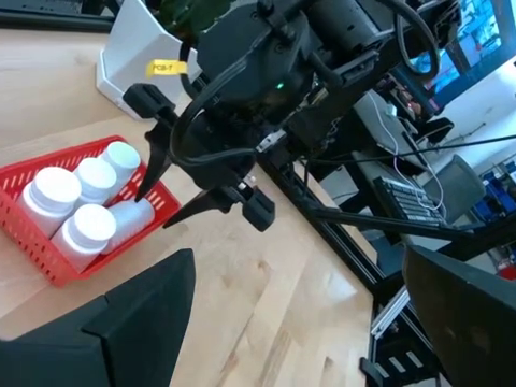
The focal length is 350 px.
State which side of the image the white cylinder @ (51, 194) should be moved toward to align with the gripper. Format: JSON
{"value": "right"}
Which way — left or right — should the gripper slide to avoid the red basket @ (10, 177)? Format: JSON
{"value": "right"}
